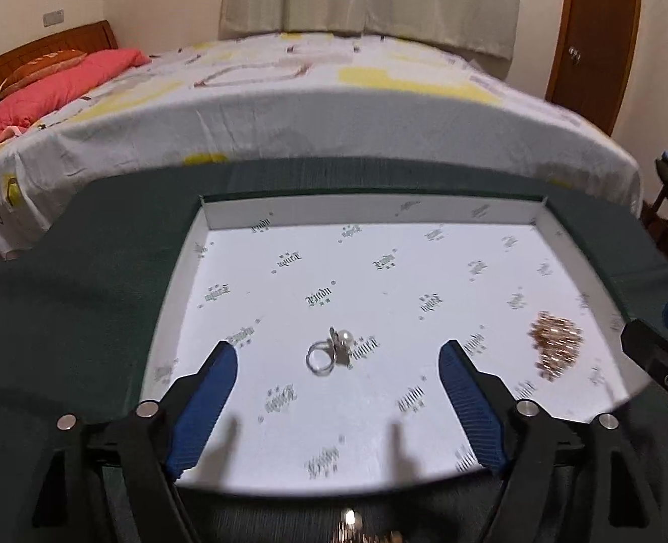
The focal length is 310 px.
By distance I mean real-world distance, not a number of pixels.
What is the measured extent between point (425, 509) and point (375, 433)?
0.168 ft

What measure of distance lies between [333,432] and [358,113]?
0.374m

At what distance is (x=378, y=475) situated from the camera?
5.14 inches

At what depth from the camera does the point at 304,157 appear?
386 mm

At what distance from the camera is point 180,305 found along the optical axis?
19.0 centimetres

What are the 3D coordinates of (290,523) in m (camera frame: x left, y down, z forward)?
(0.021, 0.121, 0.113)

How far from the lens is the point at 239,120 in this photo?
381mm

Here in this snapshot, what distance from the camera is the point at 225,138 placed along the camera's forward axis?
1.284 feet

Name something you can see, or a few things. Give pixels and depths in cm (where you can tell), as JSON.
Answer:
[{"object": "pearl ring", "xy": [330, 354]}, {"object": "shallow white box", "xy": [464, 214], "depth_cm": 26.4}, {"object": "dark green cloth", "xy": [61, 302]}]

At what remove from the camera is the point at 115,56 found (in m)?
0.852

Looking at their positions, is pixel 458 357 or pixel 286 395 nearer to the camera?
pixel 458 357

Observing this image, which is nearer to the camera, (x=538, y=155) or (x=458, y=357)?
(x=458, y=357)

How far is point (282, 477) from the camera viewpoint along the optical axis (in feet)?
0.422

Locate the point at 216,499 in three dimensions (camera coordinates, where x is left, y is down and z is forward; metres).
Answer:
(0.060, 0.115, 0.117)

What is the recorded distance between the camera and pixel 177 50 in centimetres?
125.4

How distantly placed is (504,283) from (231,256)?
0.216m

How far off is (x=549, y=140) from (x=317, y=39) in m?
1.158

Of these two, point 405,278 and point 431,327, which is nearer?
point 431,327
